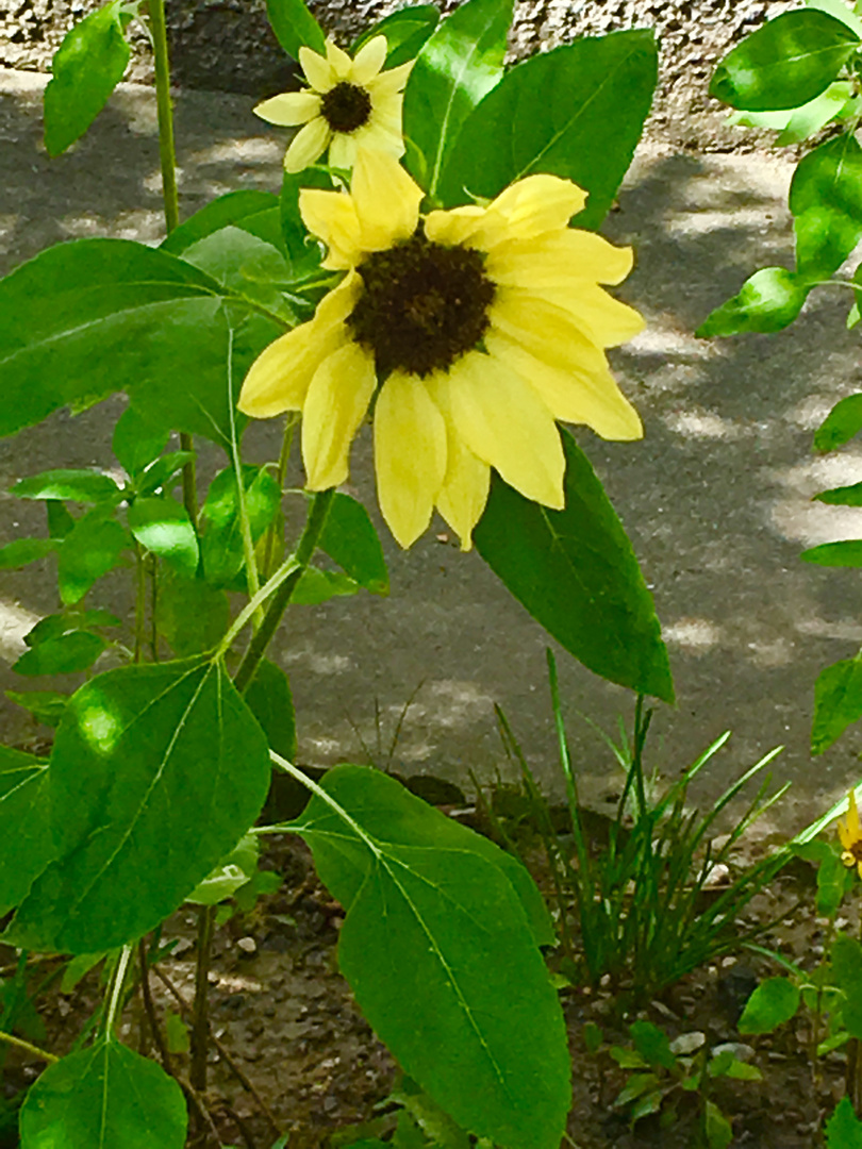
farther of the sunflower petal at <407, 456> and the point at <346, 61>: the point at <346, 61>
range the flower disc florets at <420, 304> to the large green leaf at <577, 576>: 0.087 meters
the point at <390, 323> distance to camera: 0.518 meters
